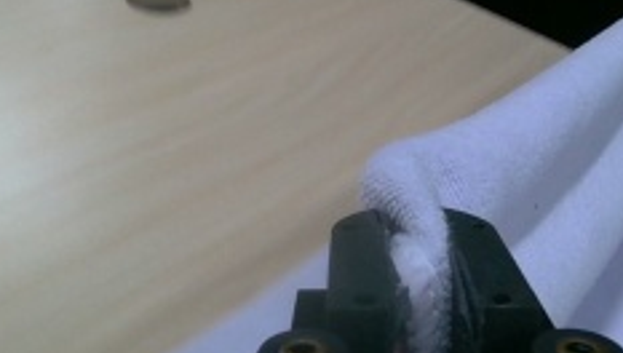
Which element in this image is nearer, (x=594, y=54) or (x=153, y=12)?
(x=594, y=54)

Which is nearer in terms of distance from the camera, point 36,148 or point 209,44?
point 36,148

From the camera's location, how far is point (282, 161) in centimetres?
33.5

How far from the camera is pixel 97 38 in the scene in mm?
413

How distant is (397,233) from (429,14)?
0.466 meters

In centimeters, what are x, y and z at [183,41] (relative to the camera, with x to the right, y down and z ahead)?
(-9.0, -9.5, 42.9)

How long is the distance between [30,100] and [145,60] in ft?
0.265

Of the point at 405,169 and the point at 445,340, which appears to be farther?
the point at 405,169

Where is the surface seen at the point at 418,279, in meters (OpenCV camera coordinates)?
(0.017, 0.016, 0.091)

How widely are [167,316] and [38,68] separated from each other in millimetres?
211

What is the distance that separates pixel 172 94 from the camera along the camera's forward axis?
0.373 m

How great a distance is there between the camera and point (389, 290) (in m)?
0.080

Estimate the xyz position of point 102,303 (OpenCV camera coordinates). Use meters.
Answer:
(-0.087, 0.053, 0.246)

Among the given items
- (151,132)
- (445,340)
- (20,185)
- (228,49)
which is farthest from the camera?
(228,49)

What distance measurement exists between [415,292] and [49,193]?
24.8cm

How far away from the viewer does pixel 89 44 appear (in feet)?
1.337

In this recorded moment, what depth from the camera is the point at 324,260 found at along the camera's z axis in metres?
0.280

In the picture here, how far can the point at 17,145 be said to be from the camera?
1.040ft

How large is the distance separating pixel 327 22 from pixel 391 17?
6.3 cm

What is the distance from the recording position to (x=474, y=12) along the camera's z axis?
55.2 cm

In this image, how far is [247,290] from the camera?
0.852ft

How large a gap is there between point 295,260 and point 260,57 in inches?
7.75

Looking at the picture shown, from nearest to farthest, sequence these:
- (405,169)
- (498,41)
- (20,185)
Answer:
1. (405,169)
2. (20,185)
3. (498,41)
